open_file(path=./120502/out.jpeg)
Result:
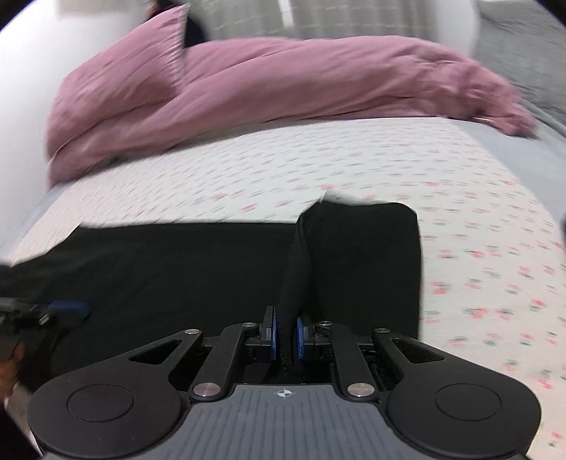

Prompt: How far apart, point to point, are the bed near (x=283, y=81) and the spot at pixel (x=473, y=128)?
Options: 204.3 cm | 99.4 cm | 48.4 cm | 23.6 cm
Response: 48.4 cm

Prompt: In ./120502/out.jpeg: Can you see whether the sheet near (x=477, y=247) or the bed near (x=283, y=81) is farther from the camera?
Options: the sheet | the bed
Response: the bed

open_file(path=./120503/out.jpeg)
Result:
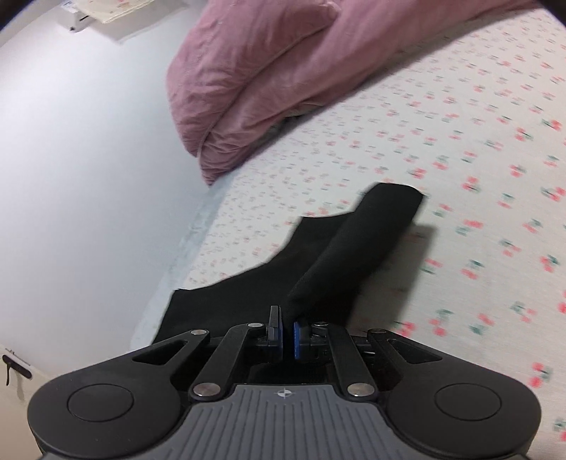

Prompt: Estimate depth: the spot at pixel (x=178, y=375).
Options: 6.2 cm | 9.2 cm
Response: 6.2 cm

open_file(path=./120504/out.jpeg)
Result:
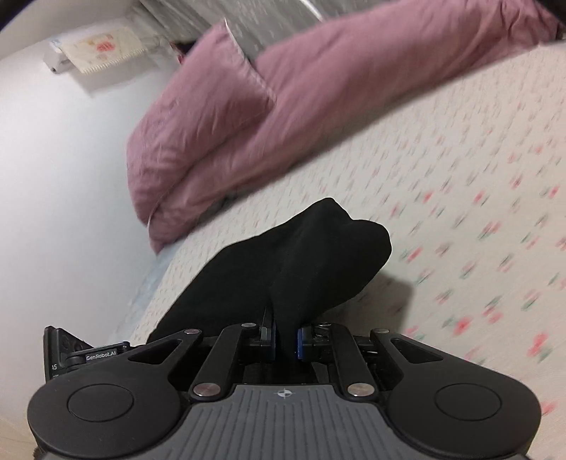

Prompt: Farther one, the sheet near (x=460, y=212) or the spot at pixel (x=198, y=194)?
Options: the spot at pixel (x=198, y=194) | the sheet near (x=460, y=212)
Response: the spot at pixel (x=198, y=194)

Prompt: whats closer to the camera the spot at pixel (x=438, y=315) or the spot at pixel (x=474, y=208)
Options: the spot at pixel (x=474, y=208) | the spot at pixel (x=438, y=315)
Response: the spot at pixel (x=438, y=315)

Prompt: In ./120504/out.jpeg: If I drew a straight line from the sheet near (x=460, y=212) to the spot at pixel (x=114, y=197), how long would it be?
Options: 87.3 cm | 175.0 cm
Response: 175.0 cm

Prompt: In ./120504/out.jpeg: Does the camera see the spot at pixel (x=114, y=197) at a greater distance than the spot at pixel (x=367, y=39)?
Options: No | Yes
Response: Yes

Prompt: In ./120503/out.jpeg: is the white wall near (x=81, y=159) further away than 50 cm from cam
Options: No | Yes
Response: Yes

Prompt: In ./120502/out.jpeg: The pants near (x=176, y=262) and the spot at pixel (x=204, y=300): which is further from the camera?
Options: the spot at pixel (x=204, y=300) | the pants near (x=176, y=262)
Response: the pants near (x=176, y=262)

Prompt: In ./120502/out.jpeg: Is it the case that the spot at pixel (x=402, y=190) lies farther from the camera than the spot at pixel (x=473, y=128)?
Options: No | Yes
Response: No

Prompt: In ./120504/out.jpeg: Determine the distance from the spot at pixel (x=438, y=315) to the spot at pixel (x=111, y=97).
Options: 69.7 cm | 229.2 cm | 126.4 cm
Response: 229.2 cm

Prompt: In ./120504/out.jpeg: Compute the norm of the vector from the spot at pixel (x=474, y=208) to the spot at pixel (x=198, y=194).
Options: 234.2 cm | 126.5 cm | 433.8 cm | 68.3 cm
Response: 68.3 cm

